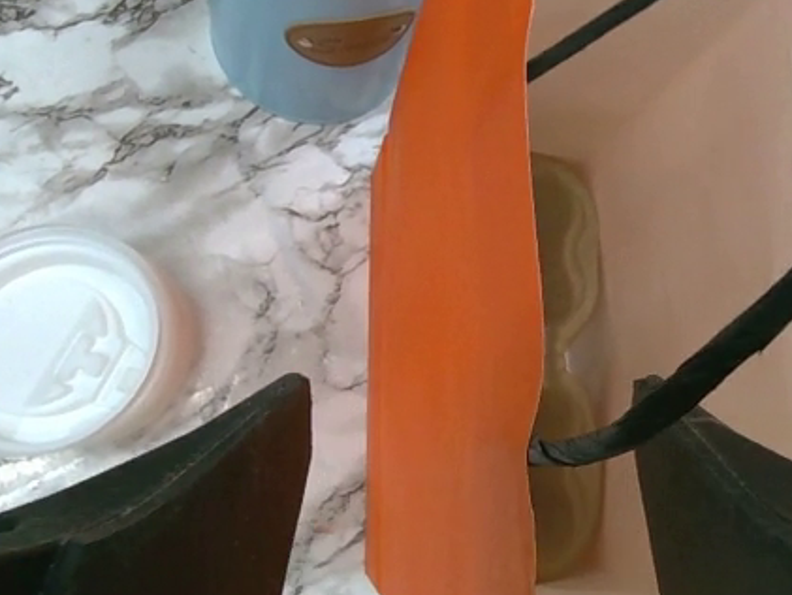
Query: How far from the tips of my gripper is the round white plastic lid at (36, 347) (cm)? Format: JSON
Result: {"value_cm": 23.8}
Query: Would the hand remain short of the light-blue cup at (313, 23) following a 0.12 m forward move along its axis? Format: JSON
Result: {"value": true}
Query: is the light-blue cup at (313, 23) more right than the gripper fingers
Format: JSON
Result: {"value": false}
